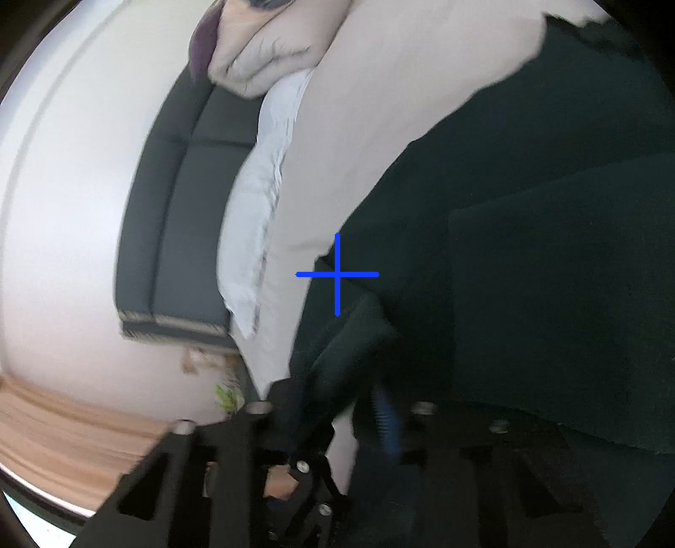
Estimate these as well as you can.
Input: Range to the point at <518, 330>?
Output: 9 cm
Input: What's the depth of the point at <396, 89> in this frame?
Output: 23 cm
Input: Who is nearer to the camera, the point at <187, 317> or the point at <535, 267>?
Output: The point at <535, 267>
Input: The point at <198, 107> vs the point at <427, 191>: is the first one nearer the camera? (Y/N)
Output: N
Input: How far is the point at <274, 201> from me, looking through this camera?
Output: 72 cm
